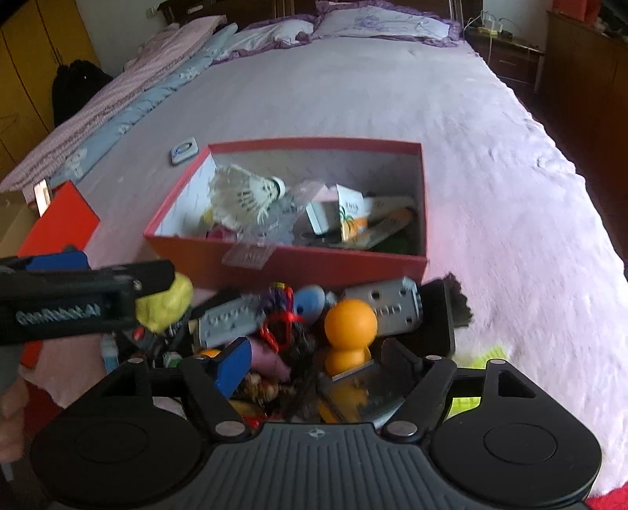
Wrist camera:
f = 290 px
point <499, 142> camera depth	43.1 cm
distance from camera to point <419, 319>	21.8 cm
Euclidean distance point <271, 37> to point <94, 323>	154.2 cm
deeper object, point <353, 393> vs point <269, 90>	point <269, 90>
point <94, 323> distance from viewpoint	9.9 cm
